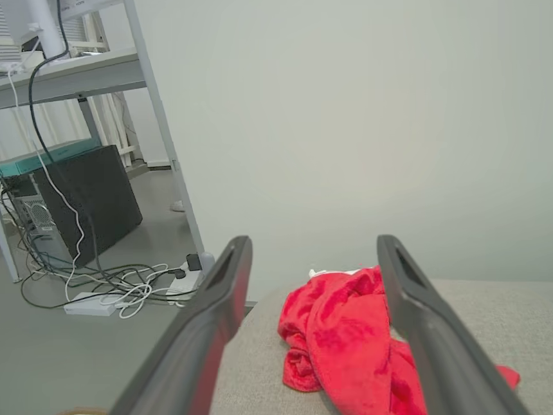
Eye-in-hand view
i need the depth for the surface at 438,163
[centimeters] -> Estimated at 60.5 centimeters.
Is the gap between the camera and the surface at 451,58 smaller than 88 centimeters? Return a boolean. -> True
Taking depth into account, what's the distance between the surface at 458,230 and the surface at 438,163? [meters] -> Looks like 0.156 meters.
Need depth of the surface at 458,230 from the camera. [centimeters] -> It's about 64.2 centimeters away.
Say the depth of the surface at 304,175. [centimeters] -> 72.3 centimeters from the camera.
